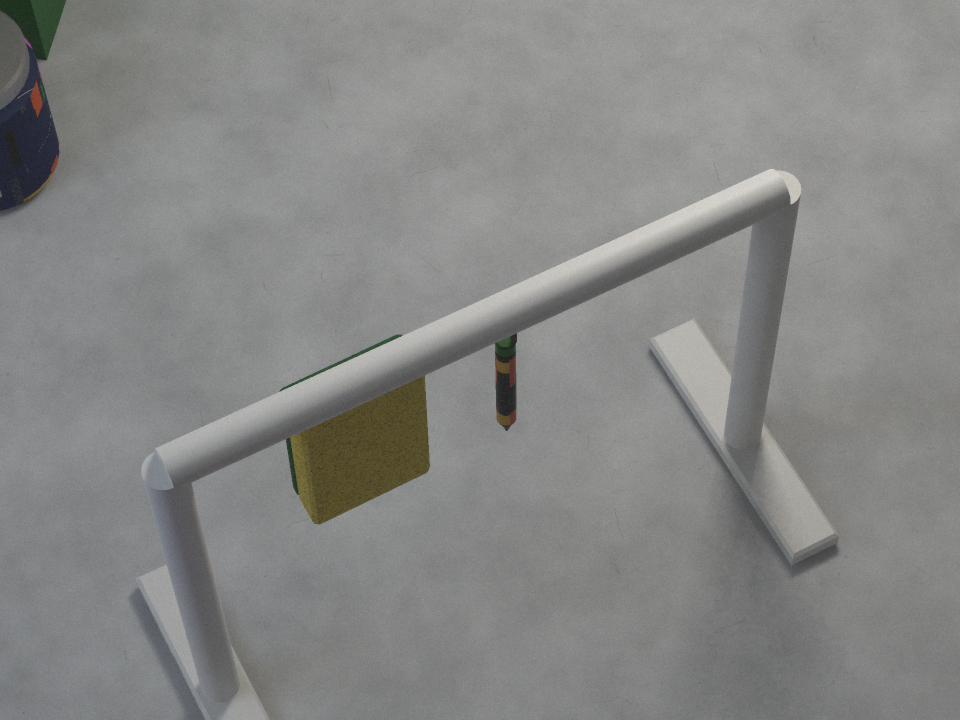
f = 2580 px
Operator: Distance of the pen near column 505, row 382 from the lens? (in feet)
Robot: 4.1 ft
Operator: Camera-to-pixel column 910, row 612 range? (in feet)
Robot: 4.6 ft
Operator: Tell me how far into the scene the sponge near column 361, row 449 sits, measured from the camera. (in feet)
Robot: 4.1 ft
